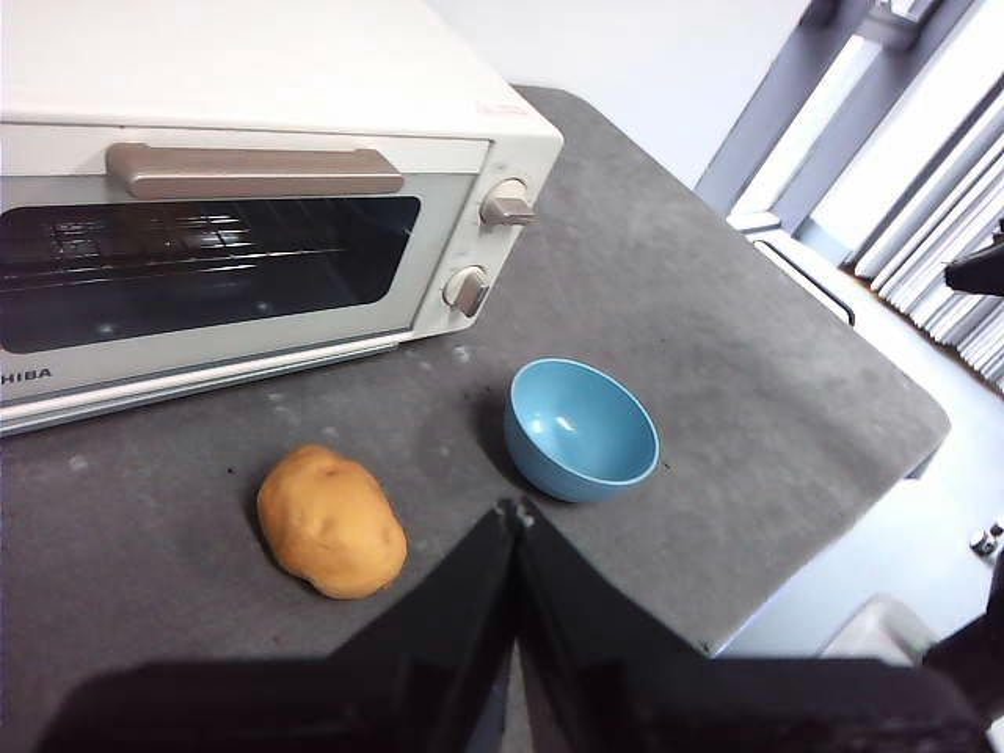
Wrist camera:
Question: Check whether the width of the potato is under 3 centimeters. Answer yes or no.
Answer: no

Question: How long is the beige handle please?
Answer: Roughly 13.0 centimeters.

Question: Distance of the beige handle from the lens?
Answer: Its depth is about 29.1 centimeters.

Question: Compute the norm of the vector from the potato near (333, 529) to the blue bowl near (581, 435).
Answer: Estimated: 24.3 centimeters.

